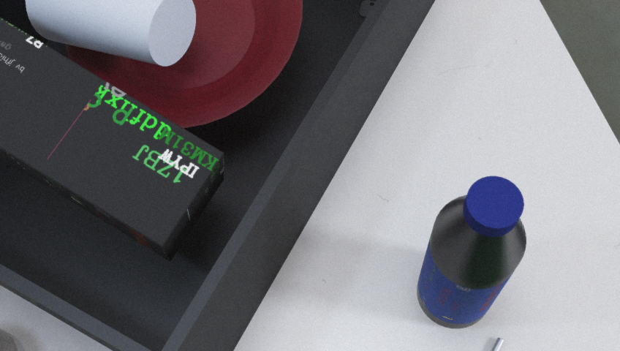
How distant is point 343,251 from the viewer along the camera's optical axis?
55.8cm

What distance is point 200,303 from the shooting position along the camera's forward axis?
1.389 feet

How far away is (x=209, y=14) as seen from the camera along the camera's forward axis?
1.897 ft

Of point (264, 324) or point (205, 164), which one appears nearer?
point (205, 164)

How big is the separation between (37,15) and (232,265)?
23.5 centimetres

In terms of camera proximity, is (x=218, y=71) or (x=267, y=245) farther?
(x=218, y=71)

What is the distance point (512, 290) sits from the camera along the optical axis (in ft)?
1.765

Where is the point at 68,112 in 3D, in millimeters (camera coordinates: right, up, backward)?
(-150, 39, -448)

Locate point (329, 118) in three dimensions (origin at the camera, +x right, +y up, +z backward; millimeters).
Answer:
(13, 39, -496)

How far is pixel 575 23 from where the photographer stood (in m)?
1.132

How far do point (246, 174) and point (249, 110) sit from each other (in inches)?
2.33

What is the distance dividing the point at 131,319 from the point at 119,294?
0.89 inches

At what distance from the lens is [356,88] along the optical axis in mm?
529

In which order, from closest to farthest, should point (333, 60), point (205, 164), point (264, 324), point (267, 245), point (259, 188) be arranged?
point (205, 164), point (267, 245), point (264, 324), point (259, 188), point (333, 60)

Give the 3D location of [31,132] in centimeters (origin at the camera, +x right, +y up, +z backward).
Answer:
(-17.0, 2.6, -44.3)

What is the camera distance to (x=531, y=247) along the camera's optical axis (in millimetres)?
551

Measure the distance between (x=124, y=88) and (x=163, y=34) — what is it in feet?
0.262

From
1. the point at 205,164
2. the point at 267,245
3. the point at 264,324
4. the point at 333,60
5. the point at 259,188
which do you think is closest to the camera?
the point at 205,164

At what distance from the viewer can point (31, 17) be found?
0.518 metres

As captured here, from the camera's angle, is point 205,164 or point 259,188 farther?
point 259,188

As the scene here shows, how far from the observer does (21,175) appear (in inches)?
23.54

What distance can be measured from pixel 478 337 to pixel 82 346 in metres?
0.291

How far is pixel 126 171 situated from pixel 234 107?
0.114 meters
